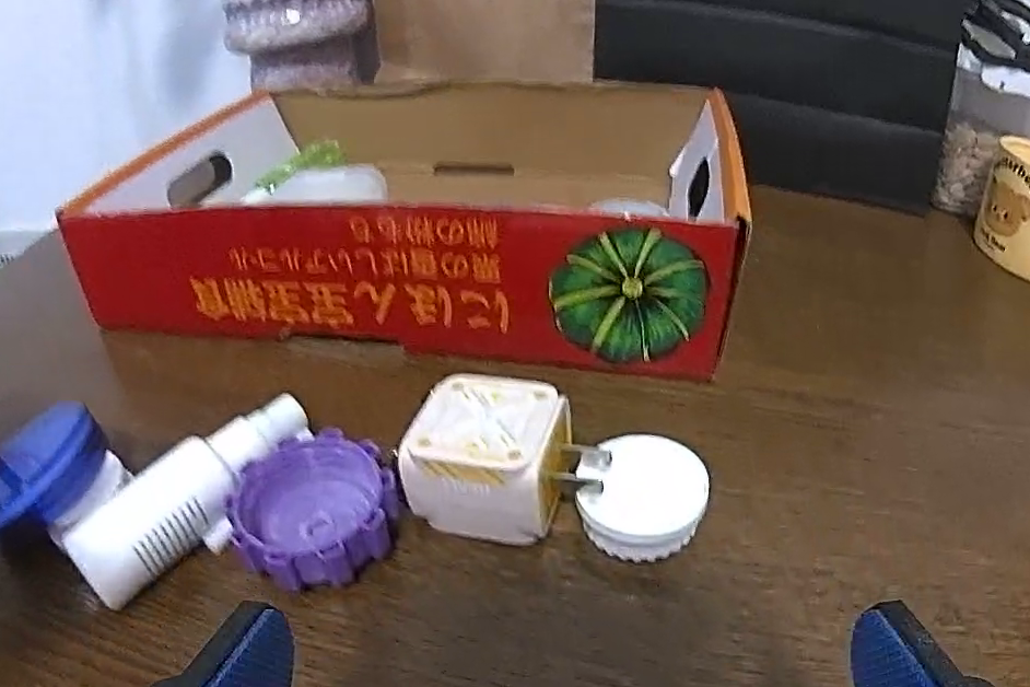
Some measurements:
Prompt: To stop the blue ridged lid near (51, 457) from being pushed sideways into the white round lid near (647, 507), which side of the blue ridged lid near (51, 457) should a stopper go on, left or right, as the camera sees it?
Response: right

Prompt: Project the centers of the blue ridged lid near (51, 457) and the white round lid near (647, 507) onto the image's horizontal axis. Which end of the resulting interval, left or right, comes from the white round lid near (647, 507)?
Response: right

